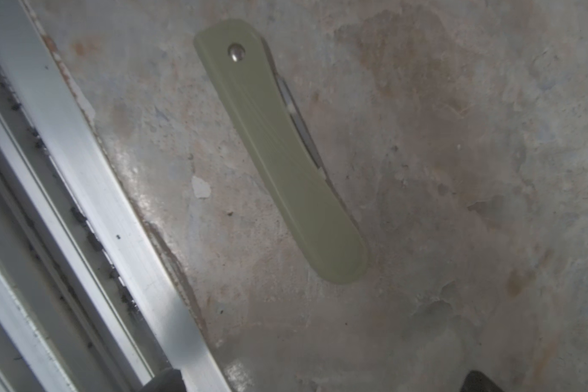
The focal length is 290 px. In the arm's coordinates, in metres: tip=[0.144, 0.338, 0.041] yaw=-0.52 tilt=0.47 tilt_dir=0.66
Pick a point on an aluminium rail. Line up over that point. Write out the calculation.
Aluminium rail: pixel (51, 94)
Going straight down, the gripper lands at: (308, 338)
Gap right in the image ~ -0.094 m
Gap up in the image ~ 0.092 m
Image right, in the arm's axes = (cos(yaw), sin(yaw)) = (cos(-0.52), sin(-0.52)) = (0.868, -0.497)
Image up, in the arm's axes = (-sin(yaw), cos(yaw)) = (0.497, 0.868)
Move = gap right * image right + gap up * image up = -0.094 * (0.868, -0.497) + 0.092 * (0.497, 0.868) = (-0.036, 0.127) m
Goal = tip + move = (0.144, 0.338) + (-0.036, 0.127) = (0.108, 0.465) m
Length of the move = sqrt((-0.036)**2 + 0.127**2) = 0.132 m
Lined up before moving (within 0.02 m)? 0.132 >= 0.02, so no
